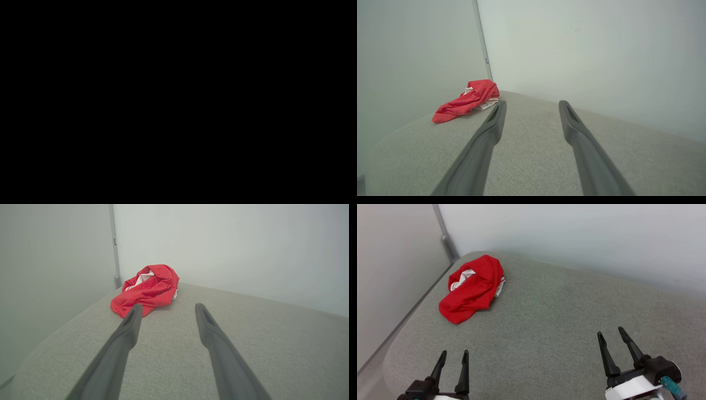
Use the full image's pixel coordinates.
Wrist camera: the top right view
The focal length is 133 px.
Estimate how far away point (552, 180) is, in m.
0.22
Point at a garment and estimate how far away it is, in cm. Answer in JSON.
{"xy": [469, 100], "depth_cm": 45.2}
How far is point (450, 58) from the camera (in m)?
0.79
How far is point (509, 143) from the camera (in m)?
0.30
